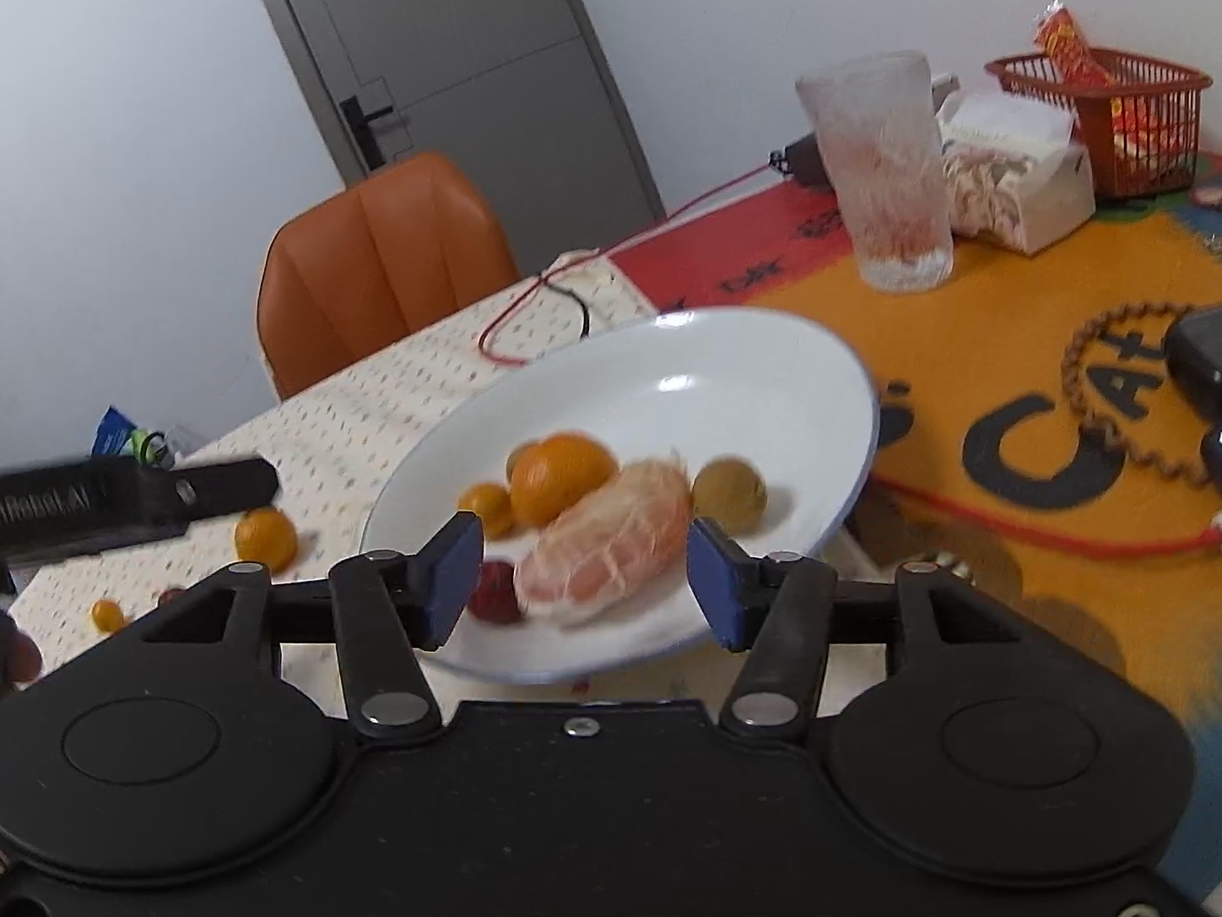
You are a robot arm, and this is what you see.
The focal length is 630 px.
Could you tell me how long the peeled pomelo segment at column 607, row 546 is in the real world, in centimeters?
7.3 cm
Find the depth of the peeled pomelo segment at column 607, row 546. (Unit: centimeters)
20.6 cm
